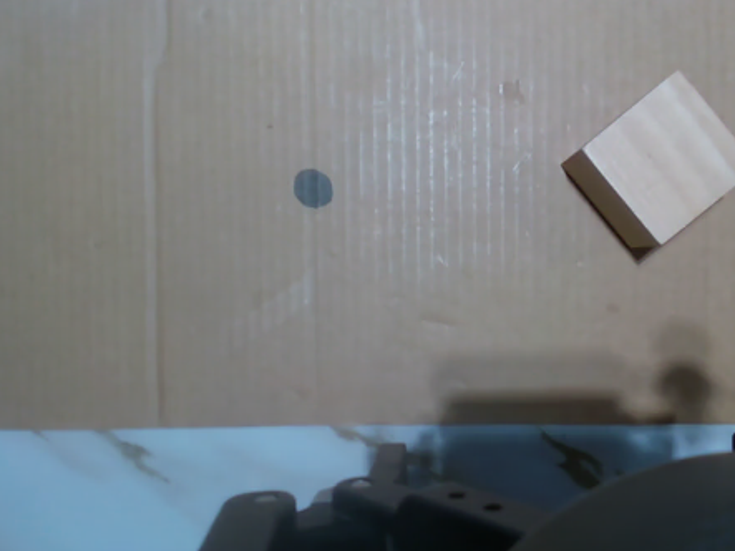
| depth reading for the spot at pixel (x=42, y=198) | 17.0 inches |
| spatial distance the spot at pixel (x=730, y=9) to the spot at pixel (x=646, y=248) | 5.4 inches |
| estimated depth of the spot at pixel (x=248, y=427) | 16.9 inches |
